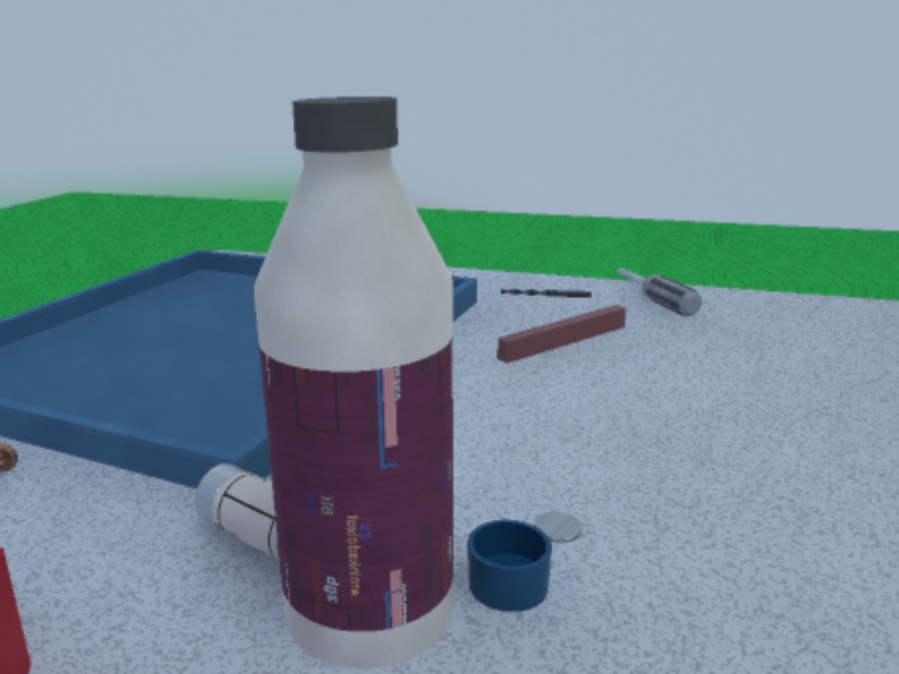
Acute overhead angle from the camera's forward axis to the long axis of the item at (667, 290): 20 deg
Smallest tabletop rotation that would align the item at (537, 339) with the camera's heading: 53 deg
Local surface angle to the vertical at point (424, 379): 0 deg
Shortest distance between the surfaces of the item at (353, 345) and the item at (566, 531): 49 mm
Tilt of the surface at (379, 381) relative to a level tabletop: 90 deg
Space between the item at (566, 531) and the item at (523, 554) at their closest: 19 mm
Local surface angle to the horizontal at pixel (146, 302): 1 deg
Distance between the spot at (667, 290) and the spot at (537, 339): 137 mm
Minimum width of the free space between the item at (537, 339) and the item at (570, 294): 60 mm
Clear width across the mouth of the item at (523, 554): 27 mm
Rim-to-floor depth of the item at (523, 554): 14 mm
